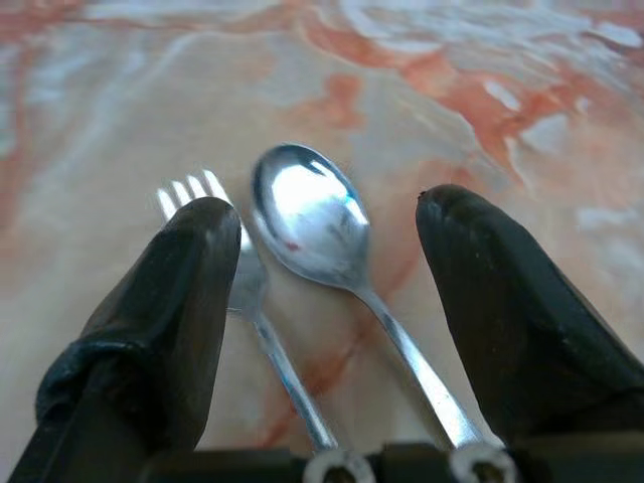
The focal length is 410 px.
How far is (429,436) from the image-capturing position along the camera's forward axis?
12.4 cm

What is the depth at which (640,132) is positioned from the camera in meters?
0.210

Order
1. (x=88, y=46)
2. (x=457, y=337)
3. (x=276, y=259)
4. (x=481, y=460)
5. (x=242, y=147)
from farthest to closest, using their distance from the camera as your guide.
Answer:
(x=88, y=46) → (x=242, y=147) → (x=276, y=259) → (x=457, y=337) → (x=481, y=460)

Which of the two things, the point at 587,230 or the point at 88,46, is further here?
the point at 88,46

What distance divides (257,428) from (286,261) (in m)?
0.053

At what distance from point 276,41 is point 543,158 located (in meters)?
0.165

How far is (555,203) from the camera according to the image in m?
0.183

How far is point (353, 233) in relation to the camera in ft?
0.470

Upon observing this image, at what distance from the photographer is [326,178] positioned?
0.491ft

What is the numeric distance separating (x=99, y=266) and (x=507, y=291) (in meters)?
0.142

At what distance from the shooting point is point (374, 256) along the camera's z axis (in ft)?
0.526

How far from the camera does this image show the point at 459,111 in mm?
215

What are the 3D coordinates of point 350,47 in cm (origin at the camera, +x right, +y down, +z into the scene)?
(1.7, -11.5, 24.5)

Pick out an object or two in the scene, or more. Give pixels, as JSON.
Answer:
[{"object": "fork", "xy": [240, 273]}]

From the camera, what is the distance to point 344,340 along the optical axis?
14.1cm

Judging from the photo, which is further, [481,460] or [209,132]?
[209,132]

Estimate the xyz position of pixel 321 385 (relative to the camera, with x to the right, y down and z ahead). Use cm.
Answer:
(0.0, 4.8, 13.2)

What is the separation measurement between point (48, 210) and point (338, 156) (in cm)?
12.6
